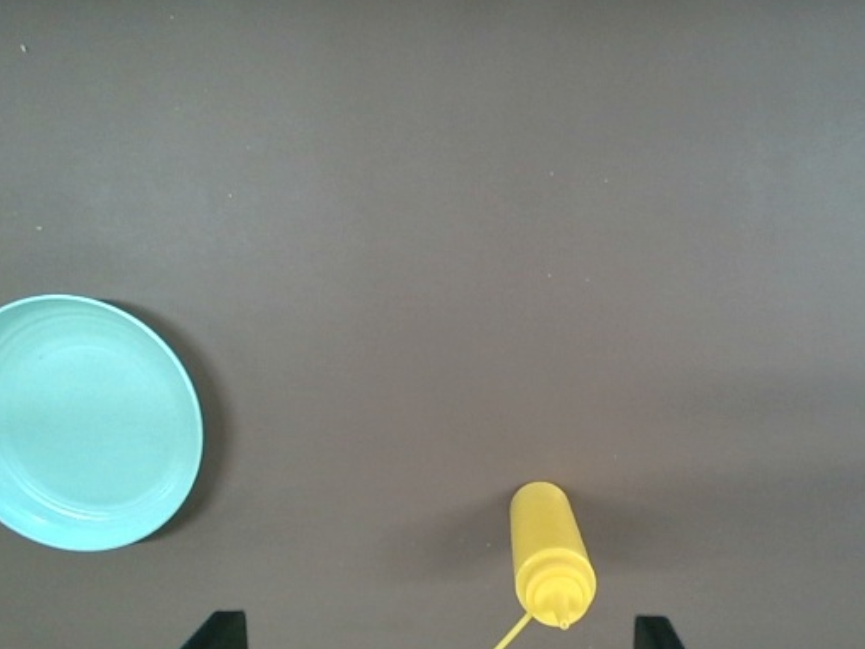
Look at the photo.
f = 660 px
Distance from the claw tips to the yellow squeeze bottle at 555,574 is estimated at 22.9 cm.
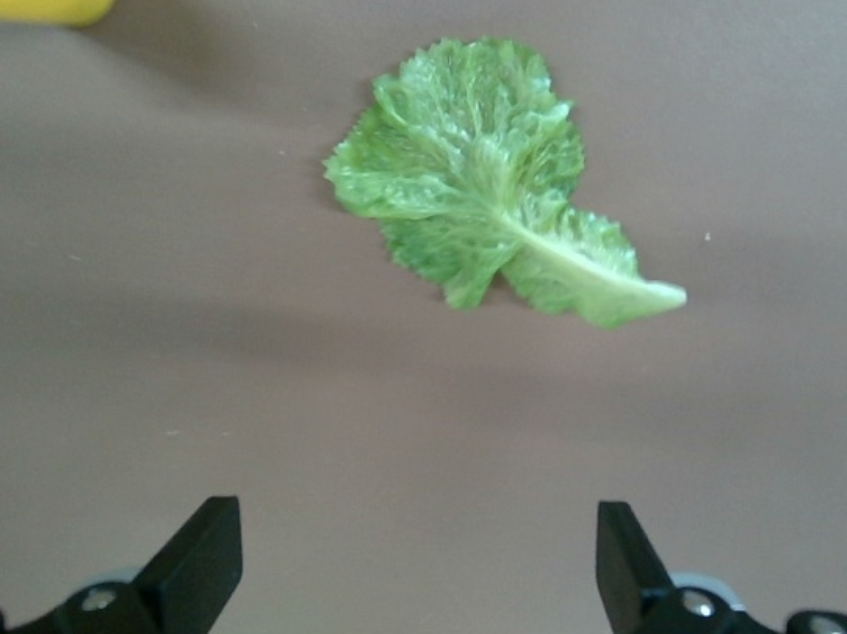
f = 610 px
Distance from the claw tips to the lettuce leaf at 465,162 is estimated at 16.6 cm.
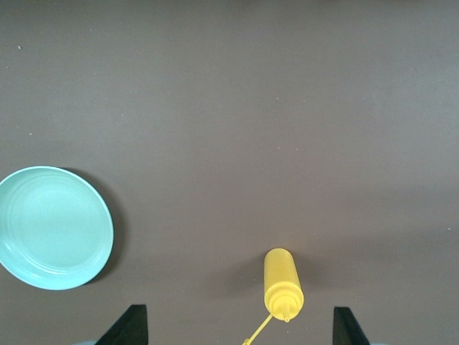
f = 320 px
Distance from the claw tips to the yellow squeeze bottle at 284,295 is estimated at 22.2 cm.
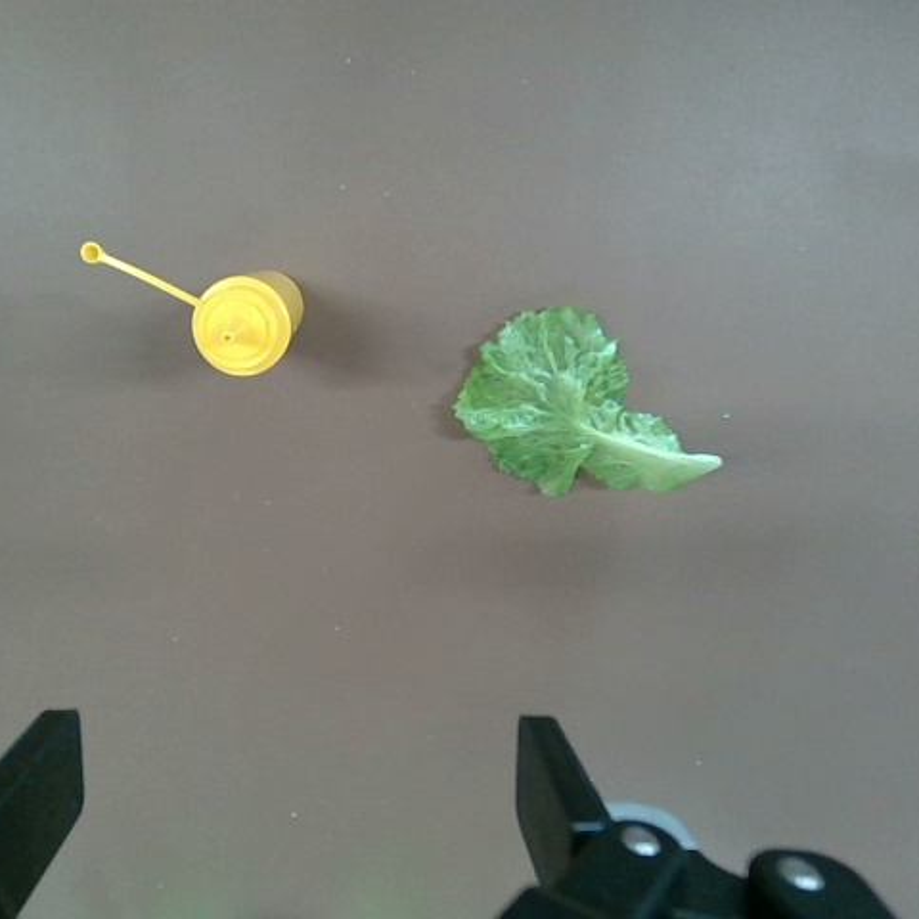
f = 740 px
Distance from the claw tips to the green lettuce leaf at 544,391 is estimated at 36.8 cm.
